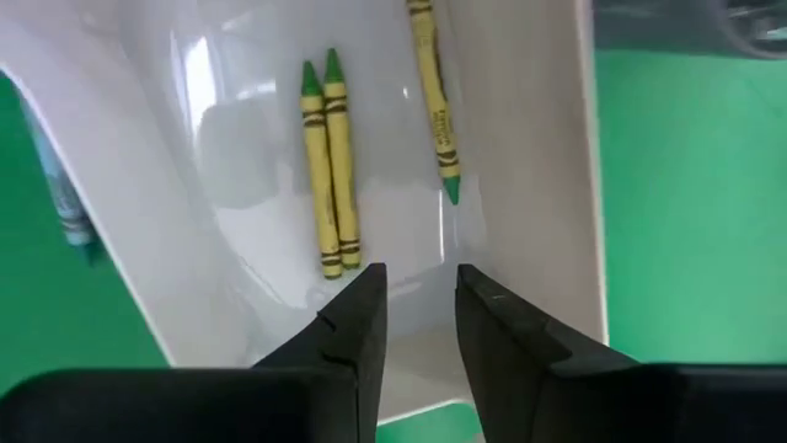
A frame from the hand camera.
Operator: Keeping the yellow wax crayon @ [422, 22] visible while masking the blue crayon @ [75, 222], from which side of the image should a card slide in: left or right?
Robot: Left
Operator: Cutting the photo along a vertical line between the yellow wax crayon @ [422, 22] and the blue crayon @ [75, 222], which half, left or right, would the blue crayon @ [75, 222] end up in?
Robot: Left
